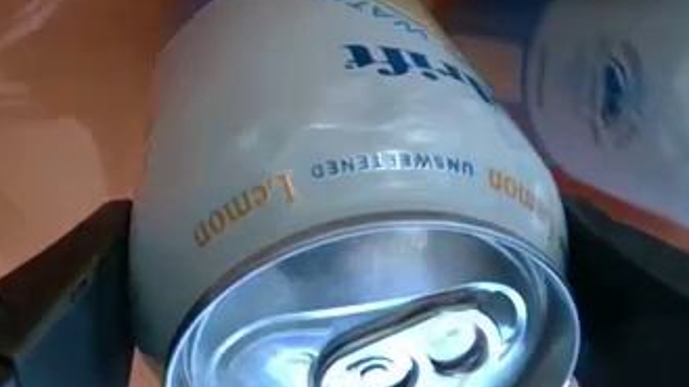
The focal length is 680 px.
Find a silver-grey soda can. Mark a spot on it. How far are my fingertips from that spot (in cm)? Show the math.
Where the fingertips would meet: at (357, 242), depth ≈ 10.9 cm
Silver-grey soda can: at (344, 233), depth ≈ 7.7 cm
Ahead = object depth − fingertip depth = 7.7 − 10.9 = -3.2 cm
Right of the fingertips ≈ -0.5 cm
Down from the fingertips ≈ -0.6 cm
Distance = √(ahead² + right² + down²) = √((-3.2)² + (-0.5)² + (-0.6)²) = 3.3 cm
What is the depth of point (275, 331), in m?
0.09
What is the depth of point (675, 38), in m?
0.13
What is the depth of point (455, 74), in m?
0.10
